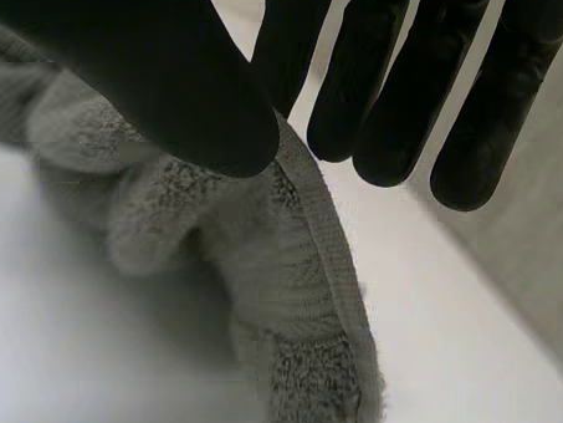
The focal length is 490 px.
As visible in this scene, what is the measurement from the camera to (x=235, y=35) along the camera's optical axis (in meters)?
0.842

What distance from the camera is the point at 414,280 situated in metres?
0.572

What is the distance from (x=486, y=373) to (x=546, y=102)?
0.379 m

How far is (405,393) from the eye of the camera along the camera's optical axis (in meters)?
0.417

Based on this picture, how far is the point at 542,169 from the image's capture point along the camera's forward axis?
649mm

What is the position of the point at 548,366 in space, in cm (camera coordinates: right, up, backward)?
(34.7, -20.1, -61.7)

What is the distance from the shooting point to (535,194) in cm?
65.6

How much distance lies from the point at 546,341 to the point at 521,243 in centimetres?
13.6

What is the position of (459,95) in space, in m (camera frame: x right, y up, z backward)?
(0.273, 0.178, -0.730)

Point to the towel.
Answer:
(293, 315)

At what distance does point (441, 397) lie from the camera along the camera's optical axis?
1.442 feet

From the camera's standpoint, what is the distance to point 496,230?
694 millimetres

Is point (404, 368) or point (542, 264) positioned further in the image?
point (542, 264)

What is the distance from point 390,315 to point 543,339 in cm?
30.3

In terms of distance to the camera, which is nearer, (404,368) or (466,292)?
(404,368)

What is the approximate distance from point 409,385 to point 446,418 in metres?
0.043

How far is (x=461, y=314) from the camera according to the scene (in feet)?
1.903
